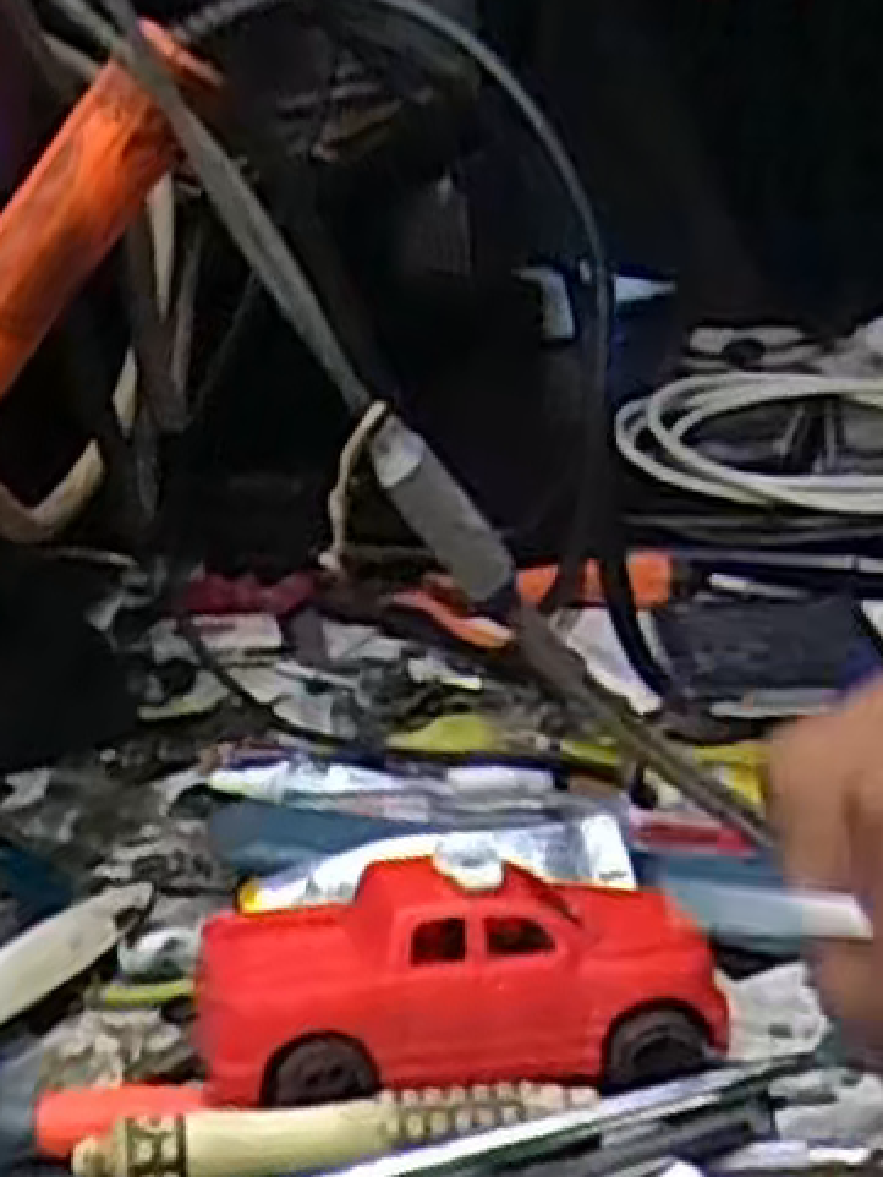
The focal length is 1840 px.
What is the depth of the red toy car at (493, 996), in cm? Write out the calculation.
Edge pixels: (194, 992), (716, 962)
True span ~ 9.5 cm
Apparent span = sqrt((716 - 194)**2 + (992 - 962)**2) = 523 px
Depth = focal length * true span / apparent span = 1840 * 9.5 / 523 = 33.4 cm
